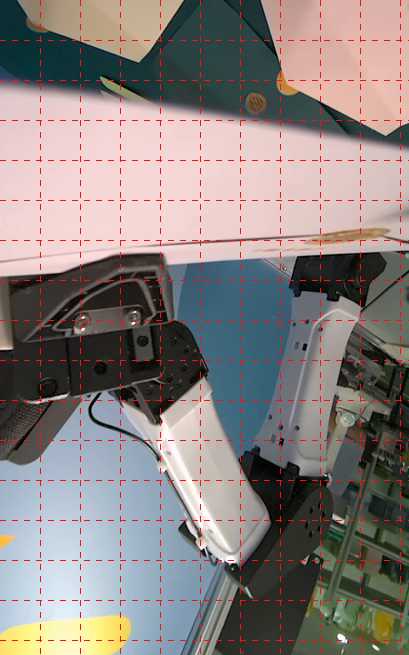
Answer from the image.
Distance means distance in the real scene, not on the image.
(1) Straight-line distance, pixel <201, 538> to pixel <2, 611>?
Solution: 0.421 m.
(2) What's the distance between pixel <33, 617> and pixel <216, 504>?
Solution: 0.462 m.
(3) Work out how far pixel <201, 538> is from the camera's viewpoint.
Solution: 0.402 m.
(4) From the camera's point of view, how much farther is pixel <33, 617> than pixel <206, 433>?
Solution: 0.314 m.
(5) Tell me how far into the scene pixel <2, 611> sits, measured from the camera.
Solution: 0.653 m.
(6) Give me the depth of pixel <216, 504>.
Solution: 0.382 m.
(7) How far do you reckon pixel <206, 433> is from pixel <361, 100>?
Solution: 0.351 m.
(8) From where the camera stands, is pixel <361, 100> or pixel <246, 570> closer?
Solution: Pixel <361, 100>.
